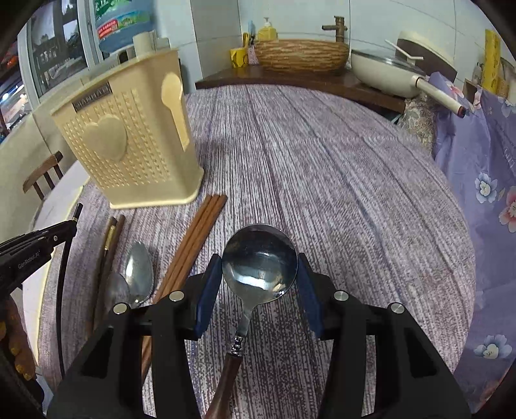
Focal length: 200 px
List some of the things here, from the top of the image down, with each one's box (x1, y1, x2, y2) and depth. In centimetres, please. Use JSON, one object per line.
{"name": "brown woven basin", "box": [255, 39, 349, 72], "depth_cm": 50.8}
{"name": "white frying pan", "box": [351, 40, 467, 118], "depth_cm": 38.6}
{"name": "yellow cup", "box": [230, 47, 249, 68], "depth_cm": 77.8}
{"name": "beige plastic utensil holder", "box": [51, 50, 203, 209], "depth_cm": 13.1}
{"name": "brown wooden chopstick", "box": [142, 195, 227, 381], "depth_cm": 16.8}
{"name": "metal spoon", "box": [204, 224, 298, 419], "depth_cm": 11.0}
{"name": "metal spoon", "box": [124, 241, 154, 308], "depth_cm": 13.9}
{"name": "metal spoon", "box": [104, 272, 130, 315], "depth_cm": 12.8}

